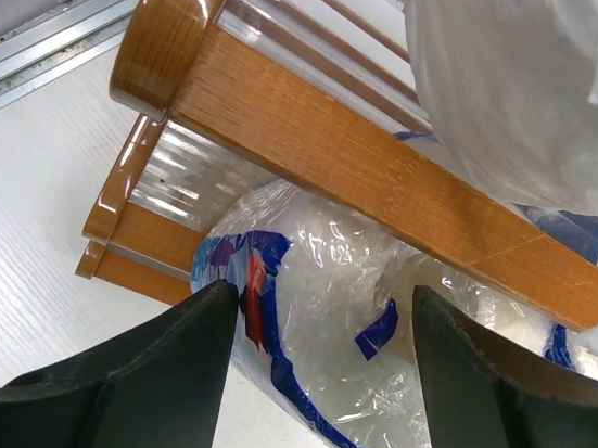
### Depth reading at the spot at (x=454, y=243) (cm)? Answer in a sentence.
Seen from the camera, the spot at (x=454, y=243) lies at a depth of 11.6 cm.

### What's the camera's distance to the spot at (x=80, y=289) (cm)? Answer in a sentence.
In camera coordinates, the spot at (x=80, y=289) has a depth of 36.2 cm.

### I need to know: is the spot at (x=114, y=354) over 4 cm from the camera? (yes/no)
yes

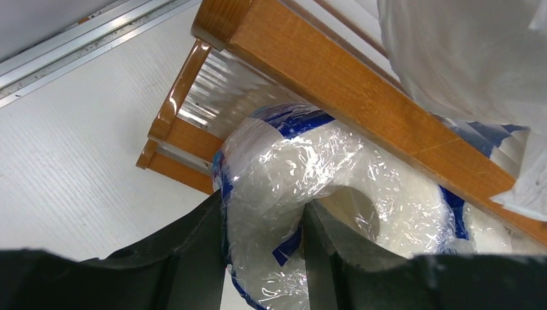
### Depth reading at the spot at (x=394, y=56) (cm)? Answer in a sentence.
Seen from the camera, the spot at (x=394, y=56) lies at a depth of 11.2 cm.

### What's the camera's distance to the spot at (x=192, y=89) (cm)? Answer in a sentence.
In camera coordinates, the spot at (x=192, y=89) has a depth of 22.3 cm.

### I need to know: is the spot at (x=183, y=252) over 11 cm from the camera? (yes/no)
no

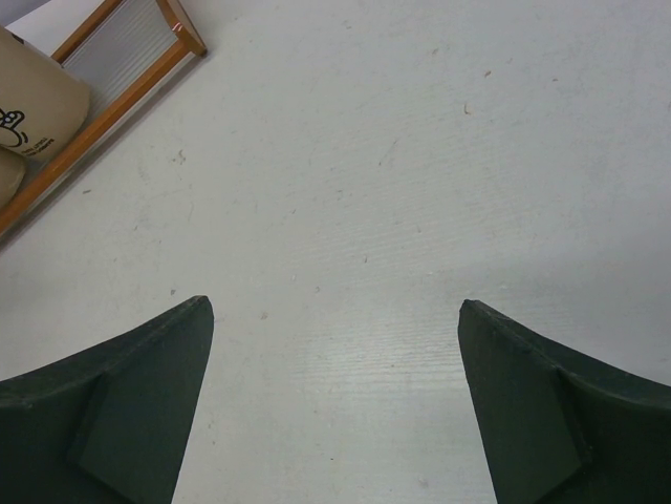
### Depth reading at the spot at (x=366, y=76) (cm)? Answer in a sentence.
Seen from the camera, the spot at (x=366, y=76) lies at a depth of 34.2 cm.

### What's the camera's distance to the spot at (x=143, y=28) (cm)? Answer in a sentence.
In camera coordinates, the spot at (x=143, y=28) has a depth of 49.9 cm.

### I need to know: is the spot at (x=108, y=353) over 5 cm from the camera? (yes/no)
yes

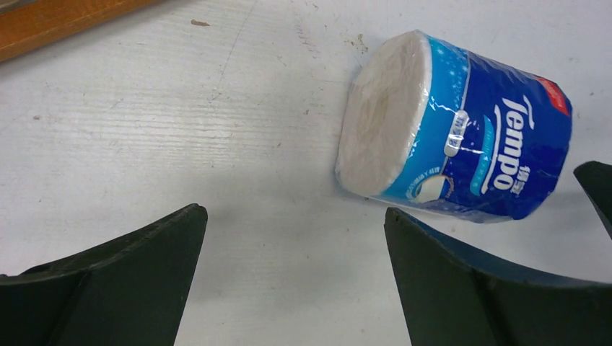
### Depth reading at the spot at (x=547, y=223) (cm)? Answer in a sentence.
Seen from the camera, the spot at (x=547, y=223) lies at a depth of 31.7 cm.

### What's the camera's distance to the spot at (x=289, y=228) (cm)? Answer in a sentence.
In camera coordinates, the spot at (x=289, y=228) has a depth of 24.6 cm.

### I need to know: is the spot at (x=206, y=176) over 40 cm from the camera? (yes/no)
no

